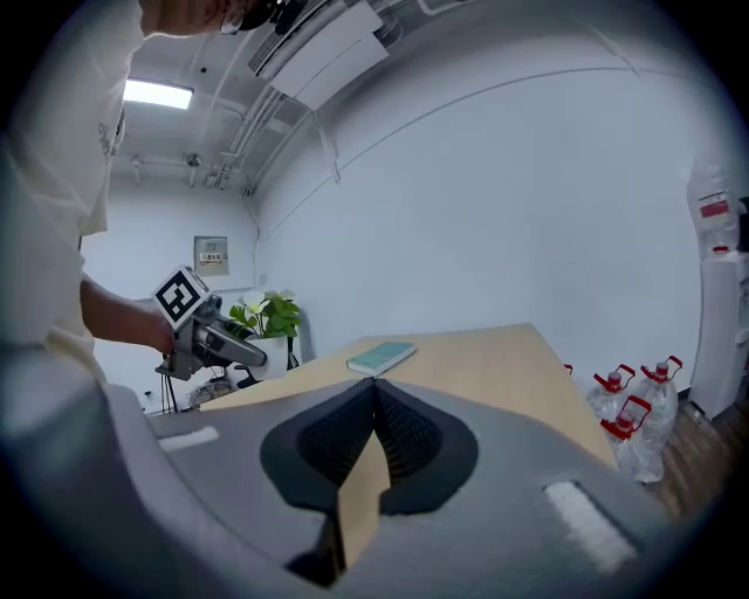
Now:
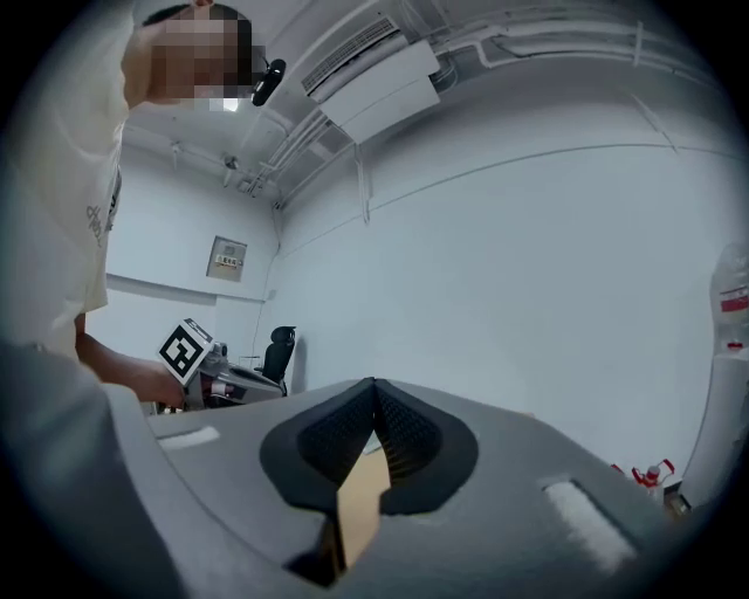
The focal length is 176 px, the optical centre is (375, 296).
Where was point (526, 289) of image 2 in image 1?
[499, 208]
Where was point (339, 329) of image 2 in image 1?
[333, 289]
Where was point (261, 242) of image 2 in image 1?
[240, 231]
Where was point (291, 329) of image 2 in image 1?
[289, 302]
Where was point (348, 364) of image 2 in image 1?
[348, 320]
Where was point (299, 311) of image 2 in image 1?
[292, 286]
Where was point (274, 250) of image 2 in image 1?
[254, 236]
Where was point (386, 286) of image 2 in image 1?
[369, 235]
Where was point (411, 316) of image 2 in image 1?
[397, 257]
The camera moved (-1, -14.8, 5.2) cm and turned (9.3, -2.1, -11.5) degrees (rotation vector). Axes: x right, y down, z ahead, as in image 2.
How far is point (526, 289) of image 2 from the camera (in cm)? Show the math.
Same point in image 1: (499, 208)
Lens distortion: too large to triangulate
Depth by eye ≈ 67.8 cm
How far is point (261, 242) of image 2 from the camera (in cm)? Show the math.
Same point in image 1: (240, 231)
Lens distortion: too large to triangulate
Depth by eye ≈ 221.1 cm
